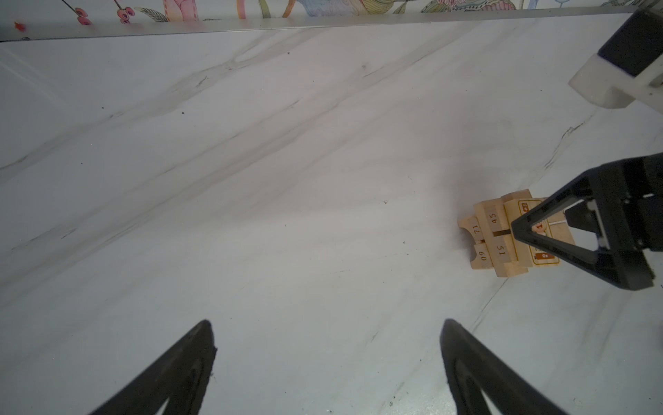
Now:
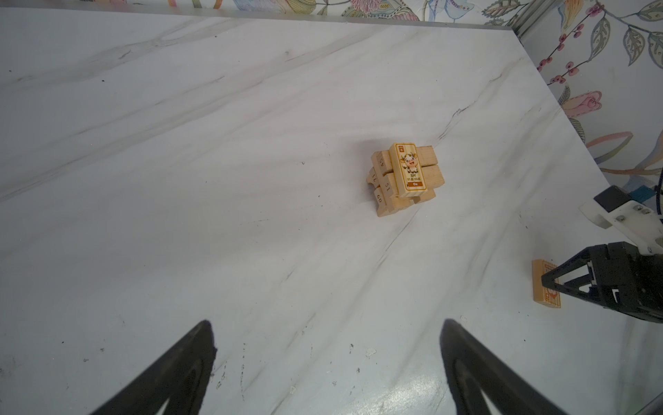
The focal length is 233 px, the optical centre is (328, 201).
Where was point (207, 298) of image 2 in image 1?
[291, 358]
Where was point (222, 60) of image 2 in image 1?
[296, 81]
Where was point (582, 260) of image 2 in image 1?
out of view
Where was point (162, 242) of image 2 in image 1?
[246, 293]
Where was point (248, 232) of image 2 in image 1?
[330, 285]
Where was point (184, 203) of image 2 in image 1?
[265, 250]
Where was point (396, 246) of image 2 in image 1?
[494, 306]
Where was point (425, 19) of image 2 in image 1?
[523, 6]
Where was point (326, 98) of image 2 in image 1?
[409, 121]
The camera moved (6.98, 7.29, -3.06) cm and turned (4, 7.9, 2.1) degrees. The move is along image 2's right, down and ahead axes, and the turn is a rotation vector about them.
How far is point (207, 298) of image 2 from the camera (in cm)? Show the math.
Match in image 1: (291, 358)
Lens distortion: small, but non-square pixels can throw off triangulation
Depth by eye ≈ 25.9 cm
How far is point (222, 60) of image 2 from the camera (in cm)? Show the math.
Match in image 1: (296, 81)
Lens distortion: small, but non-square pixels can throw off triangulation
Depth by eye ≈ 37.2 cm
